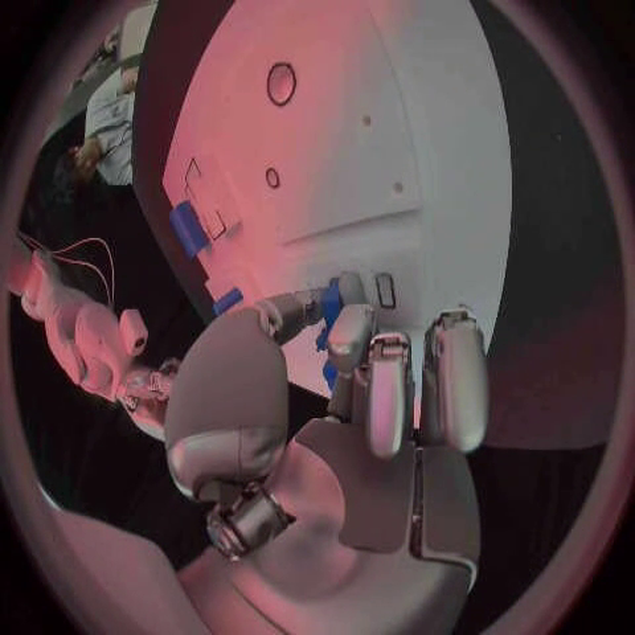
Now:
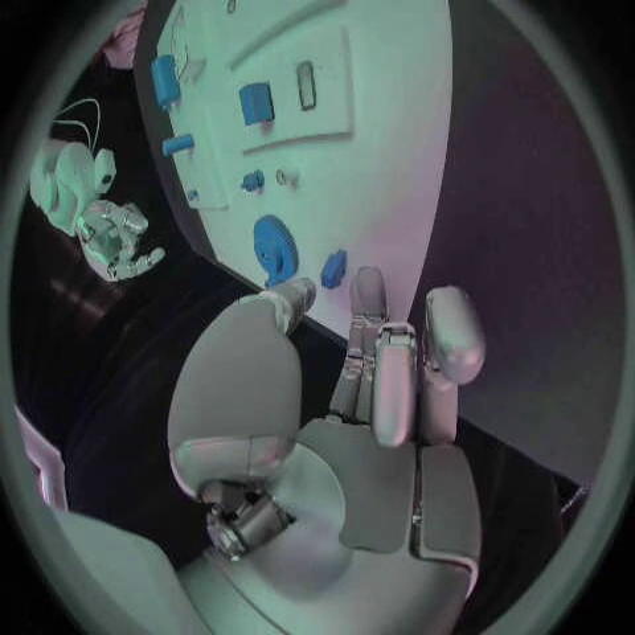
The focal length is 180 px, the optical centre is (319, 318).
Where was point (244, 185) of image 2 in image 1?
[318, 348]
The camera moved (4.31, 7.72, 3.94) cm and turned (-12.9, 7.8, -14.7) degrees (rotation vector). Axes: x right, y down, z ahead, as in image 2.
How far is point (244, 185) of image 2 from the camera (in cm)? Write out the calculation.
In image 1: (318, 348)
Lens distortion: too large to triangulate
Depth by eye: about 14.1 cm
